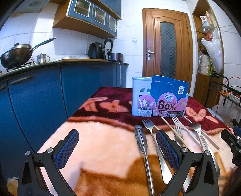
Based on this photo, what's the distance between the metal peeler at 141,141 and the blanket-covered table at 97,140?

~87 mm

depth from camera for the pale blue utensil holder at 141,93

~250 mm

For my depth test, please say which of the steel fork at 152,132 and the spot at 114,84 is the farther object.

The spot at 114,84

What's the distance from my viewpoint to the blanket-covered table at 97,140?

~175 mm

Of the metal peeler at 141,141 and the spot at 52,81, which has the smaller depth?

The metal peeler at 141,141

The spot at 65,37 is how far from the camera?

~838 mm

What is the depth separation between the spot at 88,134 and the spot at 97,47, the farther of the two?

~852 mm

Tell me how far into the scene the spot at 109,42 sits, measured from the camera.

~1374 mm

